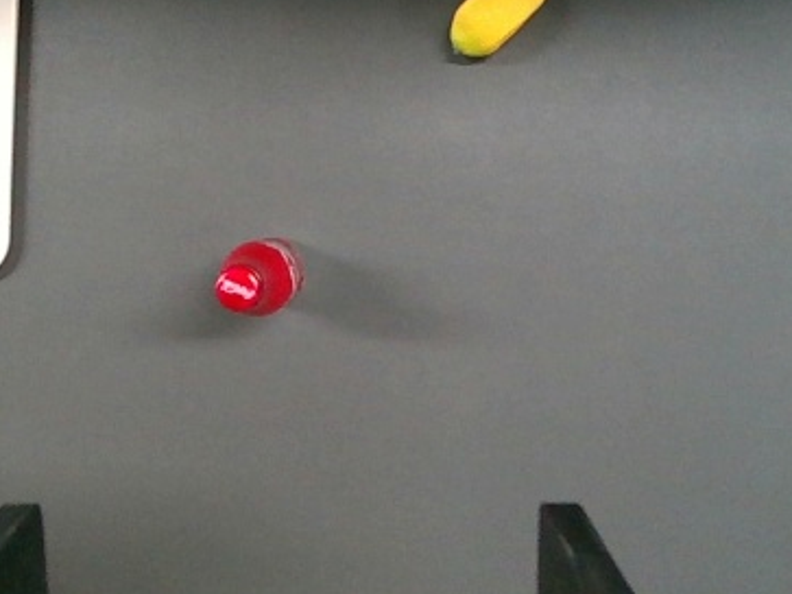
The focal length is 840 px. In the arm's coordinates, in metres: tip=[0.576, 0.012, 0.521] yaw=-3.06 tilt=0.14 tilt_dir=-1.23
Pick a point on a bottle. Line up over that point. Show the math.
Bottle: pixel (260, 274)
Spot straight below the gripper: (352, 300)
Gap right in the picture ≈ -0.052 m
Gap up in the picture ≈ 0.029 m
Picture right, in the arm's axes = (cos(yaw), sin(yaw)) = (cos(-3.06), sin(-3.06)) = (-0.997, -0.082)
Picture up, in the arm's axes = (-sin(yaw), cos(yaw)) = (0.082, -0.997)
Move = gap right × picture right + gap up × picture up = -0.052 × (-0.997, -0.082) + 0.029 × (0.082, -0.997) = (0.054, -0.025) m
Target = tip + move = (0.576, 0.012) + (0.054, -0.025) = (0.630, -0.013) m
Length of the move = √(0.054² + (-0.025)²) = 0.060 m
Lined up before moving (within 0.02 m)? 0.060 ≥ 0.02, so no
